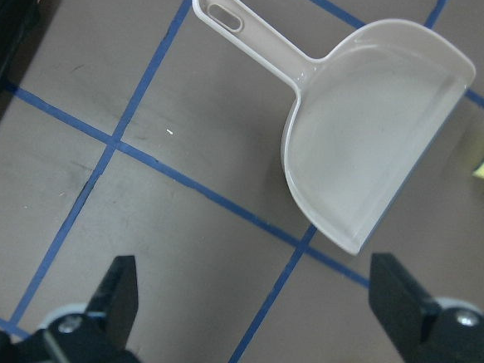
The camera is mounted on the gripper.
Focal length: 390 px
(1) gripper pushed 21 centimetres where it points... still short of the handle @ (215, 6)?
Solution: Yes
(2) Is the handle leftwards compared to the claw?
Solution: Yes
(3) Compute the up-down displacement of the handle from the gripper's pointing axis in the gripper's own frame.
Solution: 14.8 centimetres up in the wrist view.
